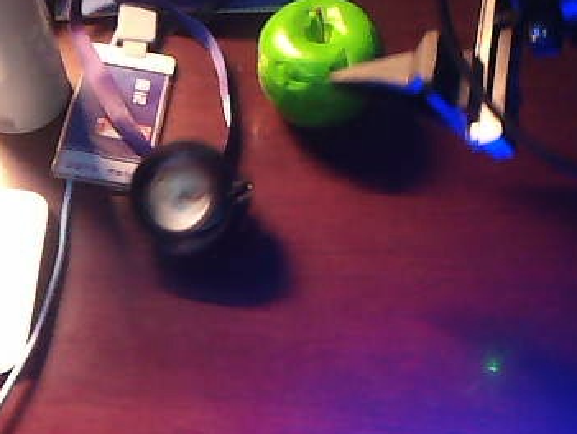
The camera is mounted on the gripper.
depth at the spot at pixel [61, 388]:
16.2 inches
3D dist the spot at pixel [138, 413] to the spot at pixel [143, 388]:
0.5 inches
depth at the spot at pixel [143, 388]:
16.3 inches
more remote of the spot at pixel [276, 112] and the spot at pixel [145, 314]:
the spot at pixel [276, 112]
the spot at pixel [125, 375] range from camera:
16.4 inches
